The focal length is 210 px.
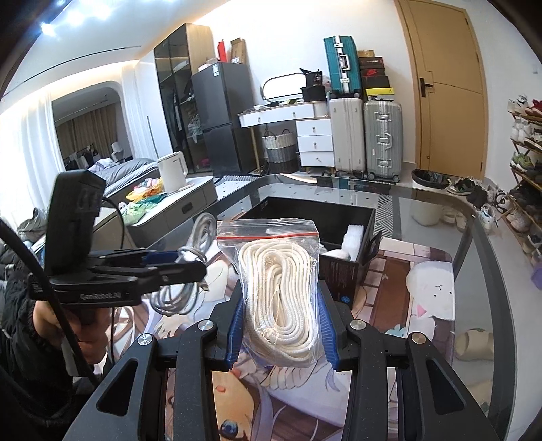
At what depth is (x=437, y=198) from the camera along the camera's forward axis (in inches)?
17.22

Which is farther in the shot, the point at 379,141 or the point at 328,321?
the point at 379,141

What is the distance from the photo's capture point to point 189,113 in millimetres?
2268

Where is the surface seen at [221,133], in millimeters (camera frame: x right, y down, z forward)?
(-700, -1184, 2156)

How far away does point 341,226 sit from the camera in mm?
296

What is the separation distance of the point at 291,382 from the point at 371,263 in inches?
7.71

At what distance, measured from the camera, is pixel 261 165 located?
244.8cm

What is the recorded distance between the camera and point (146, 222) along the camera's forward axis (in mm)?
815

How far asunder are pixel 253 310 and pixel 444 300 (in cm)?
24.4

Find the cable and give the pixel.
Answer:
(200, 234)

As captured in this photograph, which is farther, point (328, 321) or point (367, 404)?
point (328, 321)

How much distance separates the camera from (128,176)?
58.89 inches

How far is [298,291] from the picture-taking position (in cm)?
11.3

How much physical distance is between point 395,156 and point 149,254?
189.1 centimetres

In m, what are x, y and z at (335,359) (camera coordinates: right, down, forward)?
(0.020, 0.046, 0.066)

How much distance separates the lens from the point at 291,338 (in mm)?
97

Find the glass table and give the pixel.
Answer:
[474, 244]

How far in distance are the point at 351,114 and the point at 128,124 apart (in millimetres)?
3419

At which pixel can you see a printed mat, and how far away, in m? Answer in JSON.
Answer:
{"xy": [407, 305], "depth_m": 0.206}

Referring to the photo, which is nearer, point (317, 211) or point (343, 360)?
point (343, 360)
